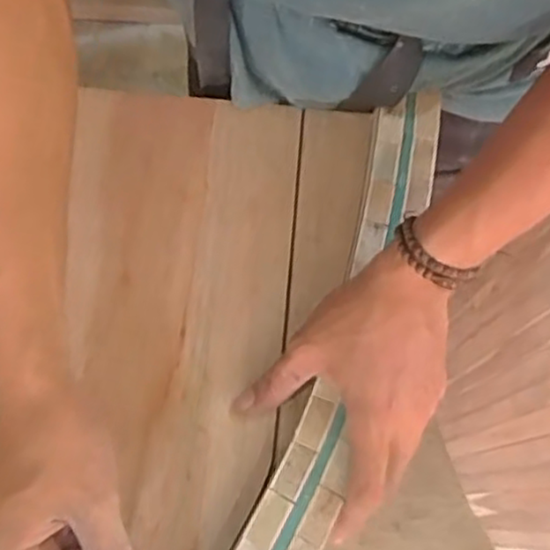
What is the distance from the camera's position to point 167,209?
0.487 m

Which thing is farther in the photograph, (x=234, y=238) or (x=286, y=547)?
(x=234, y=238)

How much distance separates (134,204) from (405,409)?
236mm

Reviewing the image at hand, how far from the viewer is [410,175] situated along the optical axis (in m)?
0.467

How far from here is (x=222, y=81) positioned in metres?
0.522

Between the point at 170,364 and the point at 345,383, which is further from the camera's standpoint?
the point at 170,364

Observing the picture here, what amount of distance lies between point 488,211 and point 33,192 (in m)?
0.229

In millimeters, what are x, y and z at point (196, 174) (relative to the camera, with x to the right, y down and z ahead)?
(-58, -74, 497)

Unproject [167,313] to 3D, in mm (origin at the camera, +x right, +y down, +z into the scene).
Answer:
(-74, 26, 463)

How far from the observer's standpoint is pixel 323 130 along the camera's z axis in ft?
1.689

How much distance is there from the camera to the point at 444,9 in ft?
1.055

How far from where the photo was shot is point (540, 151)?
330 mm

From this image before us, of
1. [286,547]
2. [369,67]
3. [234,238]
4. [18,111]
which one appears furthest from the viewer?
[234,238]

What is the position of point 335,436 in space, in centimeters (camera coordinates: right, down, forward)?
(3.5, 9.5, 40.5)

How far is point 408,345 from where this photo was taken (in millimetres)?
392

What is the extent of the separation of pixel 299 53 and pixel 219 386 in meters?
0.220

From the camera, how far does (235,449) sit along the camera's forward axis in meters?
0.433

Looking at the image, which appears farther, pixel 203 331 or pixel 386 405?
pixel 203 331

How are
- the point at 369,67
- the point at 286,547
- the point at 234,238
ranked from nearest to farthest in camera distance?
the point at 286,547 < the point at 369,67 < the point at 234,238

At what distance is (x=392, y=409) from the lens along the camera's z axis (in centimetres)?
38.3

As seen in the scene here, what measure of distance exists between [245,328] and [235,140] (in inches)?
5.74

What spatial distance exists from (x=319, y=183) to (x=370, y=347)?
0.517 ft

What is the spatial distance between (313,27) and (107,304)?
223 mm
